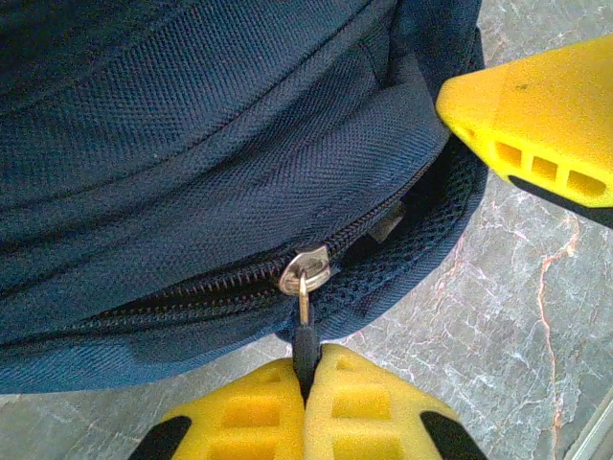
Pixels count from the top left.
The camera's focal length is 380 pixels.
<question>Is the spot at (519, 356) nearer to the camera than the spot at (233, 426), or the other way round? Reply in plain English.</question>
<answer>Of the spot at (233, 426) and the spot at (519, 356), the one in front from the camera's view is the spot at (233, 426).</answer>
<question>Which is closer to where the photo was taken from, the spot at (224, 422) or the spot at (509, 190)? Reply in plain English.</question>
<answer>Looking at the spot at (224, 422) and the spot at (509, 190), the camera sits closer to the spot at (224, 422).</answer>
<question>What's the depth to the spot at (596, 294) in centimetres? A rough figure will do. Reply in plain English.</question>
<answer>Seen from the camera, the spot at (596, 294) lies at a depth of 22 cm.</answer>
<question>How far away from the viewer does the spot at (422, 285) sit in centimetres? A rough figure will do. Reply in plain English.</question>
<answer>The spot at (422, 285) is at a depth of 18 cm.</answer>
